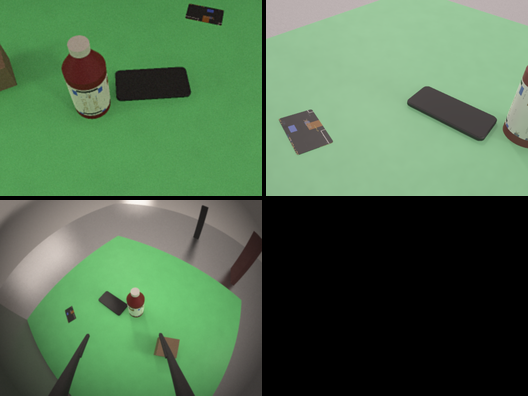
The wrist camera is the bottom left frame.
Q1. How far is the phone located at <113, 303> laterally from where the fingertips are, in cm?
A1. Should be 7.3 centimetres to the left.

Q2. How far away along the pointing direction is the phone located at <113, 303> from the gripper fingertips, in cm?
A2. I'd say 34.2 centimetres.

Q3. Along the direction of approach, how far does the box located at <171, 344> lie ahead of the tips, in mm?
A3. Roughly 136 millimetres ahead of the tips.

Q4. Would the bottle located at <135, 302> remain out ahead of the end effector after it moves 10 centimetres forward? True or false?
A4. true

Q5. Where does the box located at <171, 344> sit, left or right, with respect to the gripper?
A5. Confirmed: right.

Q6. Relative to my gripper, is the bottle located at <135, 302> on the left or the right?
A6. From what I can see, right.

